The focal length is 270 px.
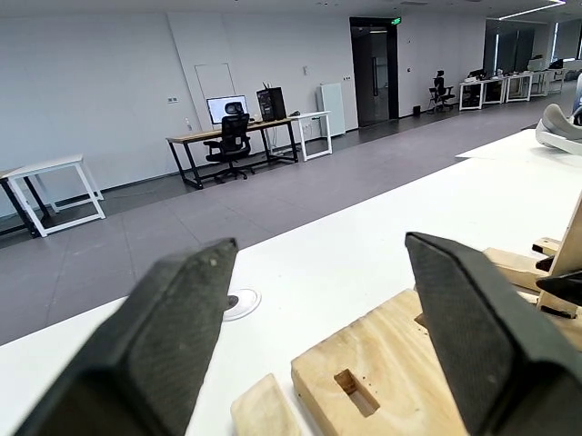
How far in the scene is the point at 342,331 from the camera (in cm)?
24.1

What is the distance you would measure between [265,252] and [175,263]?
385mm

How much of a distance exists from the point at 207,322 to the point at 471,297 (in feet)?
0.22

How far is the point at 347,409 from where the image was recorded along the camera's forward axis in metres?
0.18

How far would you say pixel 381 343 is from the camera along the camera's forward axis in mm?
223

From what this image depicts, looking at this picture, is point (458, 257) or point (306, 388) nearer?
point (458, 257)

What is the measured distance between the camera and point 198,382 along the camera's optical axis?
0.232 feet

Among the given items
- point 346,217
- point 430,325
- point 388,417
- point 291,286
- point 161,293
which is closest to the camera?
point 161,293

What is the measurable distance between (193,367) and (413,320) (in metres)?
0.22

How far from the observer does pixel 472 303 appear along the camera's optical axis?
0.200 ft

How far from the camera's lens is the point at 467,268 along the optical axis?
0.214 ft

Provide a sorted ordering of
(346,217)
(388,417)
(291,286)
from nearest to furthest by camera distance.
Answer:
(388,417) < (291,286) < (346,217)

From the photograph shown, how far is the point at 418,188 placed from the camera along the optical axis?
2.016 ft

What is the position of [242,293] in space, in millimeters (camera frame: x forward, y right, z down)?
(358, -78, 81)

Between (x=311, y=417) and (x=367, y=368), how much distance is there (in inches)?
2.17

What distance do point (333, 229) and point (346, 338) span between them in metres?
0.28

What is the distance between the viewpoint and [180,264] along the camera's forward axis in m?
0.07

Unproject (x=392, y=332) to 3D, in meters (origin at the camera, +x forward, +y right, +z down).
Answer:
(0.232, 0.076, 0.085)

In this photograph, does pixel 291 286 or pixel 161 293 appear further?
pixel 291 286

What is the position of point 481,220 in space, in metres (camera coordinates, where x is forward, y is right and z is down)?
(0.447, 0.290, -0.019)

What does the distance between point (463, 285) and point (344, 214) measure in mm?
489

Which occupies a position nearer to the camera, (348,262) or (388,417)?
(388,417)

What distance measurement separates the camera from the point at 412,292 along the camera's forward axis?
0.909 ft
